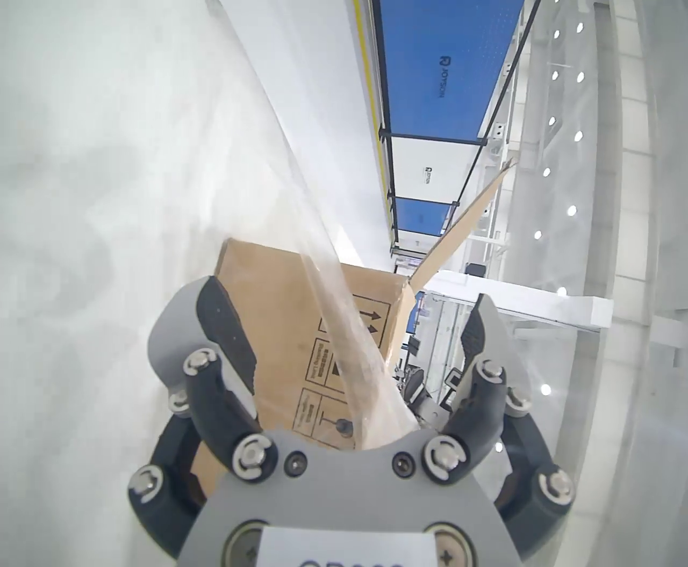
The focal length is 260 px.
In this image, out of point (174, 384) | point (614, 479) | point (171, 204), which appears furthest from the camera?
point (614, 479)

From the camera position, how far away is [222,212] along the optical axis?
0.213 meters

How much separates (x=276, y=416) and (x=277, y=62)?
4.683 ft

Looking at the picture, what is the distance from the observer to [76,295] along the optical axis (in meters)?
0.129

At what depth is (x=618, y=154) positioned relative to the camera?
16.969 ft

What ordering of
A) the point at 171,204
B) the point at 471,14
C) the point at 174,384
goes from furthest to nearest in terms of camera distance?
the point at 471,14
the point at 171,204
the point at 174,384

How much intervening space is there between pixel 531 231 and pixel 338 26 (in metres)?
7.484

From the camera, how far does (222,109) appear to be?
0.186 m

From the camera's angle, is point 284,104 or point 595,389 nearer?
point 284,104

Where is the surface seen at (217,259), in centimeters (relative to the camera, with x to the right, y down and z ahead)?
(-11.6, -2.1, 22.0)

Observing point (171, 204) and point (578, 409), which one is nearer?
point (171, 204)

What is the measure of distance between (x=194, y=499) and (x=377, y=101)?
2.988 meters

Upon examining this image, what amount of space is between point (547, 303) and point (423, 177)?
16.351 ft

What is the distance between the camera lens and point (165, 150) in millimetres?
155

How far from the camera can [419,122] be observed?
8.462 ft

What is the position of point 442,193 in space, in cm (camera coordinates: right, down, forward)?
(133.6, -132.2, 375.6)

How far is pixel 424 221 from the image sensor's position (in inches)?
191.02

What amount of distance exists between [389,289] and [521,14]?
2.447 metres

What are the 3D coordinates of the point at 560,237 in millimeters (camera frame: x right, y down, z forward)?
(5419, -1193, 6476)

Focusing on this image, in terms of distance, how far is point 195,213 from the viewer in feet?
0.619

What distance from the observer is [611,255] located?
17.679ft

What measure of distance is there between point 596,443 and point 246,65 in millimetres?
7144

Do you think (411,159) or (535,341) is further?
(535,341)
